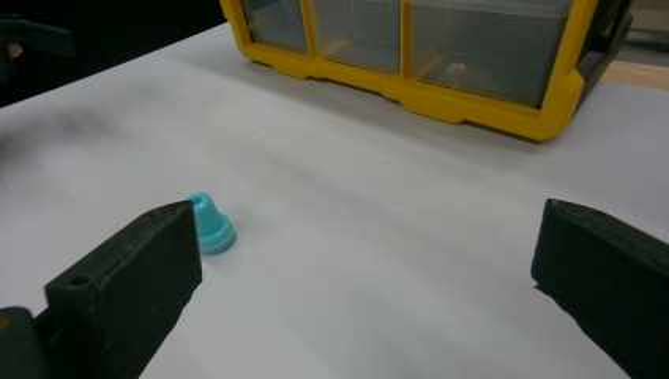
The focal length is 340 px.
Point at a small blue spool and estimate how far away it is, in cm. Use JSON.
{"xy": [216, 236], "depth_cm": 21.3}
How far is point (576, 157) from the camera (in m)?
0.24
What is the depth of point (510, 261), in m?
0.18
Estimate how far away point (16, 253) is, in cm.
24.5
